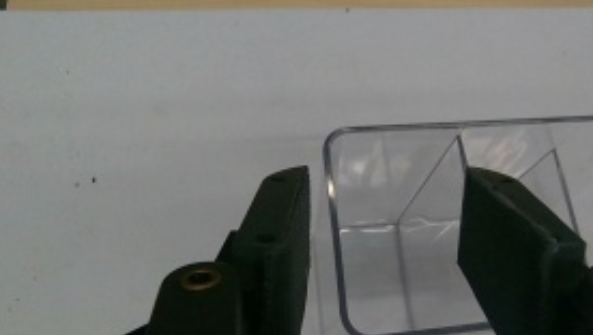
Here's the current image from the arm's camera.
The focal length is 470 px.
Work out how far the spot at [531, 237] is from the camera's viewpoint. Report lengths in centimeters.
7.6 cm
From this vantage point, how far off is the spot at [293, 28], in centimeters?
27.4 cm
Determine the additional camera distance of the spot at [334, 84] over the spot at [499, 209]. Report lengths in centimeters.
17.3 cm
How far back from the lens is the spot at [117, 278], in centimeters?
22.1 cm
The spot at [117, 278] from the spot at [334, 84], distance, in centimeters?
14.6 cm
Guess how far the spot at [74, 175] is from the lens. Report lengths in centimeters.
24.0 cm
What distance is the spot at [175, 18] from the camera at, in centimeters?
27.5 cm
